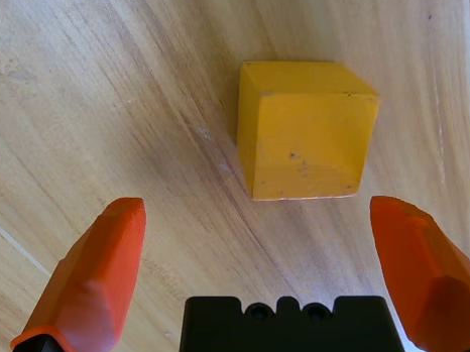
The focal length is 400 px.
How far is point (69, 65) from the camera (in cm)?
14.3
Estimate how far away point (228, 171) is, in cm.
17.8
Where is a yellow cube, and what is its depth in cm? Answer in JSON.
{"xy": [307, 114], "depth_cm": 12.6}
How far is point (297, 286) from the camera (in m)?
0.225
